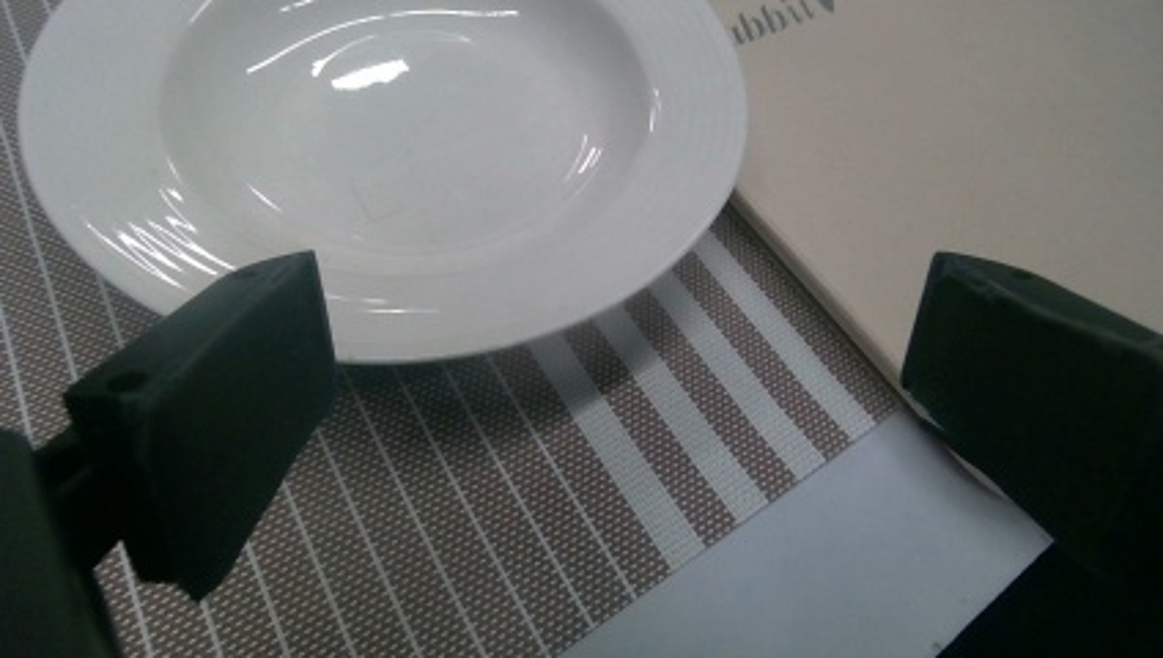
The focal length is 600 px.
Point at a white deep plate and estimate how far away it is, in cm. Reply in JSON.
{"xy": [481, 143], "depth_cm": 20.9}
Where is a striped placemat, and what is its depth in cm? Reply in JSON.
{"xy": [519, 478], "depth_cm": 16.1}
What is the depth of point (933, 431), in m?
0.180
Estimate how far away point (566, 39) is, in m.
0.229
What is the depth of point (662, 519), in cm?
16.0
